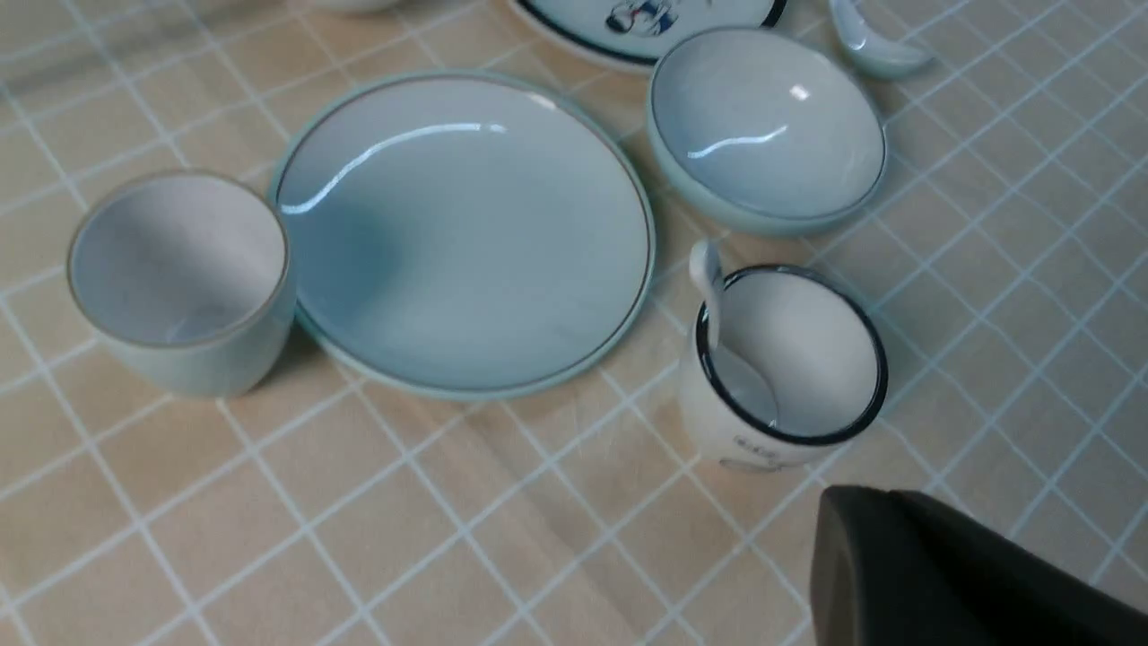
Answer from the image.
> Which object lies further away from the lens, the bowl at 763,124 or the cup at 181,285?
The bowl
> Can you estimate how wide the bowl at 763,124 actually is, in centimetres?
Around 13.5 cm
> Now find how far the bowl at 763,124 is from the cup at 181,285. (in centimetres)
Around 31.9 cm
